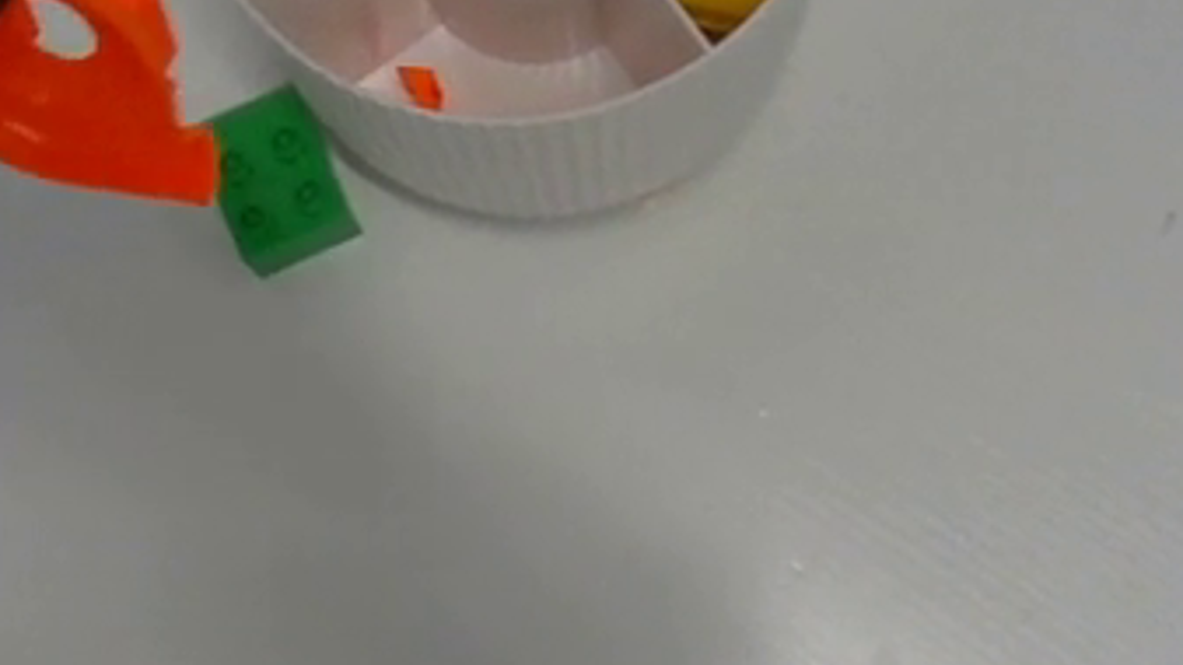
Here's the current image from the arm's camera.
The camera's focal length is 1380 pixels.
Is the small green lego @ column 281, row 201 narrow enough for the fingers, given they open to 6 cm? Yes
Is it left or right that the small green lego @ column 281, row 201 needs to move in order to be horizontally centred in the image? Right
